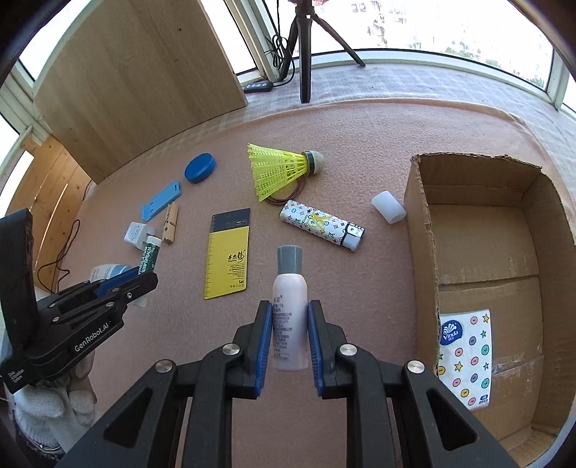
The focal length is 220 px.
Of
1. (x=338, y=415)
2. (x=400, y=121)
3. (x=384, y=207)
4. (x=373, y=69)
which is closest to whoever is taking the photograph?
(x=338, y=415)

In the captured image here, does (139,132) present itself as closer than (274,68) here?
No

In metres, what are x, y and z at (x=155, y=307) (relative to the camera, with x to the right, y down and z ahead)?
(-0.161, 0.072, 0.226)

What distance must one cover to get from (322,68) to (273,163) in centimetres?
33.6

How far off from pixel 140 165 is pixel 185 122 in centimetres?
14.2

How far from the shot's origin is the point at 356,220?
0.650 ft

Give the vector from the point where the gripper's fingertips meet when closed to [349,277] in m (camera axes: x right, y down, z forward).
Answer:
(0.049, -0.012, 0.051)

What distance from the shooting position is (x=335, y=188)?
218 millimetres

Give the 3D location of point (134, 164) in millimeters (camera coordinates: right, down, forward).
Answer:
(-370, -203, 409)

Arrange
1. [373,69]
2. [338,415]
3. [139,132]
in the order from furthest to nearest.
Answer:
[139,132] > [373,69] > [338,415]

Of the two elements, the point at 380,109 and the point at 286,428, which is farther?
the point at 380,109

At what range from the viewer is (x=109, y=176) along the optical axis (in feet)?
1.50

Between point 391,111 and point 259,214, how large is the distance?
234 mm

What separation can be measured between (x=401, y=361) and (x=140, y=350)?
0.28m

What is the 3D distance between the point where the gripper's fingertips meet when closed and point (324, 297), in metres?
0.06

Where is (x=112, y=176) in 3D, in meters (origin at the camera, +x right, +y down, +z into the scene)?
(-0.493, -0.202, 0.447)

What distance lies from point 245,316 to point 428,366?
155 millimetres

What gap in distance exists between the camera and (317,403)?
146 mm

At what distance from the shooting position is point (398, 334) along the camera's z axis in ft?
0.49

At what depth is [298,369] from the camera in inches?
4.06

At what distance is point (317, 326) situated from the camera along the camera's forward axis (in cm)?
9.2

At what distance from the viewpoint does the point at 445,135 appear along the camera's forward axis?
20.5 cm

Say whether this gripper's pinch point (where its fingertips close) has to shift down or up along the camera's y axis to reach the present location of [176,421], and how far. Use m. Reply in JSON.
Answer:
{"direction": "down", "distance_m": 0.020}

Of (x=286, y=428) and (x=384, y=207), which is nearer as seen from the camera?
(x=286, y=428)

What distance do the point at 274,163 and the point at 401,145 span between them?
153 mm

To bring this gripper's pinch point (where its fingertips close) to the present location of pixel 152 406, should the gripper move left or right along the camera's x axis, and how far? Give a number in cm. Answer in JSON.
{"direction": "left", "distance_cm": 4.2}

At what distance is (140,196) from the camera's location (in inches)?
13.07
